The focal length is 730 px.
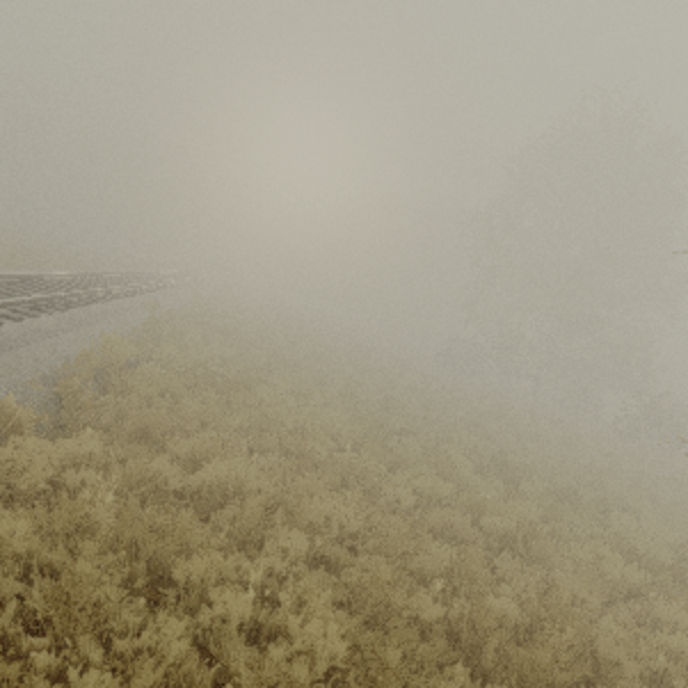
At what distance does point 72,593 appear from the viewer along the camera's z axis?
4814mm

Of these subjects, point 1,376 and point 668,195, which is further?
point 668,195

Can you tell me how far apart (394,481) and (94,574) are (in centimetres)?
718

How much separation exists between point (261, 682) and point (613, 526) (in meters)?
10.6

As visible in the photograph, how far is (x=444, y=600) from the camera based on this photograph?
296 inches

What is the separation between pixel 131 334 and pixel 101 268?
78.3 ft

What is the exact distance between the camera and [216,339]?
77.3ft

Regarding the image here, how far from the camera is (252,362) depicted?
20.3 metres

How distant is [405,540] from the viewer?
8322 mm

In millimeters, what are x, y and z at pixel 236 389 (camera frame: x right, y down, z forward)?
(-2057, 929, 14125)

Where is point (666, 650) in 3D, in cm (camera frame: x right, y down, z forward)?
(348, 332, 756)

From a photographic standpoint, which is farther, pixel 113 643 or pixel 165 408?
pixel 165 408

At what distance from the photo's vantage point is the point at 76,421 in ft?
32.0

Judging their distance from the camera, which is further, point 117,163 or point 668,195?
point 117,163

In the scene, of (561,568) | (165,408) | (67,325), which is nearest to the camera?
(561,568)

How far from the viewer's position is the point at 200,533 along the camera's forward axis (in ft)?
22.1

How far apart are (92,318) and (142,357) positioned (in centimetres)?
230

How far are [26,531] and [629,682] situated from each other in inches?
217

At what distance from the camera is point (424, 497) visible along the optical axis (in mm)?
11359

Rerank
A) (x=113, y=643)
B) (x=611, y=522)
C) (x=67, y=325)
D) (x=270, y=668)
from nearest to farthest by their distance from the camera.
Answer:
1. (x=270, y=668)
2. (x=113, y=643)
3. (x=611, y=522)
4. (x=67, y=325)
